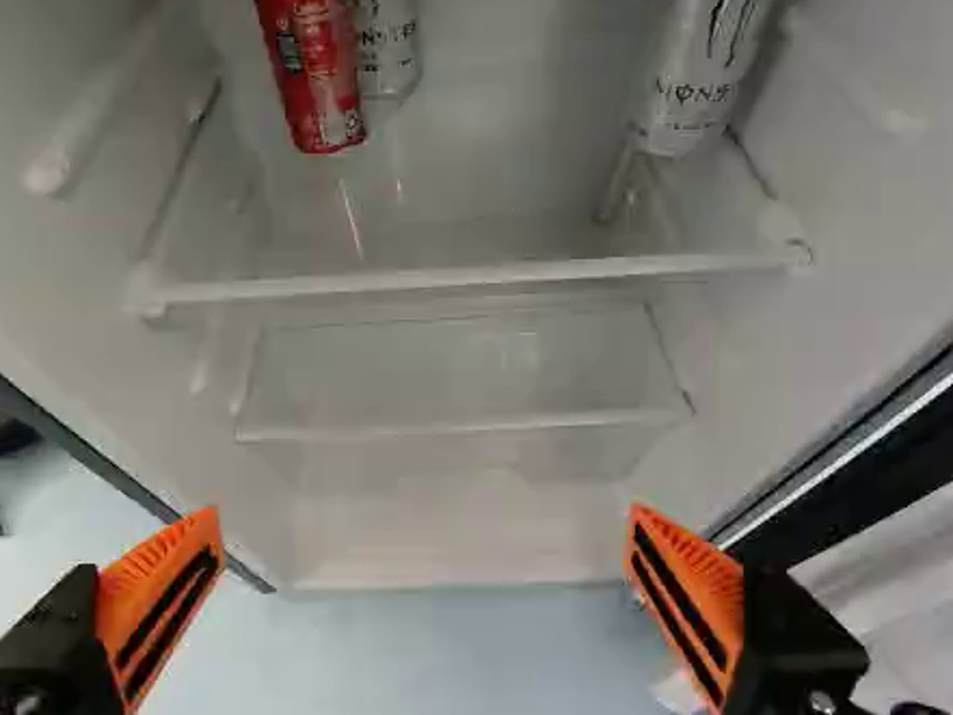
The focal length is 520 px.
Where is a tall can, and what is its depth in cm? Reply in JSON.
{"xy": [385, 1], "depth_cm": 35.1}
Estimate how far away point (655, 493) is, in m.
0.515
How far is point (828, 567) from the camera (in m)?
0.307
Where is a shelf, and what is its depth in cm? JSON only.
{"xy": [463, 275], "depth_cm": 29.7}
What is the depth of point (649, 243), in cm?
46.9
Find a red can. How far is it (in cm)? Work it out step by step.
Pixel: (310, 55)
Endpoints: (270, 62), (354, 45)
Size in pixels = √((354 − 270)² + (62 − 45)²) = 86 px
Physical size ≈ 5.4 cm
Distance = focal length × physical size / size in pixels = 520 × 5.4 / 86 = 32.7 cm
